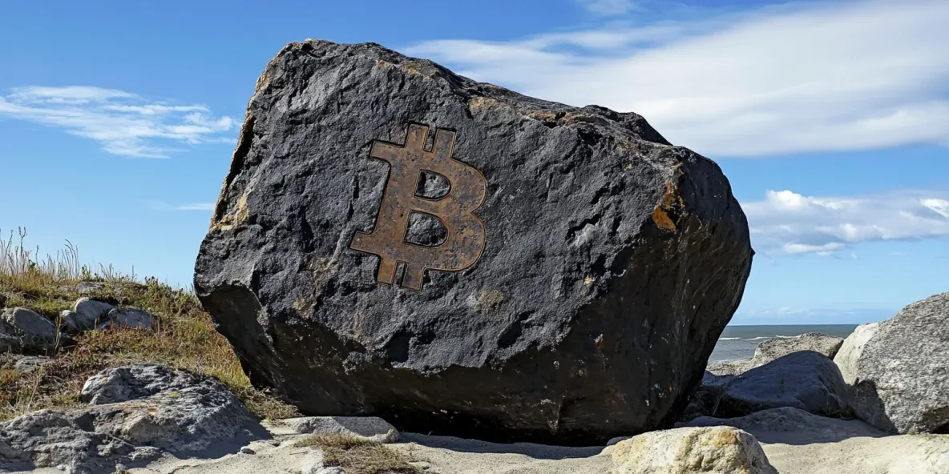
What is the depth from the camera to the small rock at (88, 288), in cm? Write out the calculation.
Edge pixels: (76, 287), (104, 287)
True size across the line of sight ≈ 33.4 cm
Apparent size = 104 − 76 = 28 px
Focal length ≈ 840 px
Depth = focal length × true size / apparent size = 840 × 33.4 / 28 = 1002.0 cm
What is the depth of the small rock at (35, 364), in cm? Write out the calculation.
Edge pixels: (14, 362), (53, 362)
True size across the line of sight ≈ 32.9 cm
Apparent size = 53 − 14 = 39 px
Depth = focal length × true size / apparent size = 840 × 32.9 / 39 = 708.6 cm
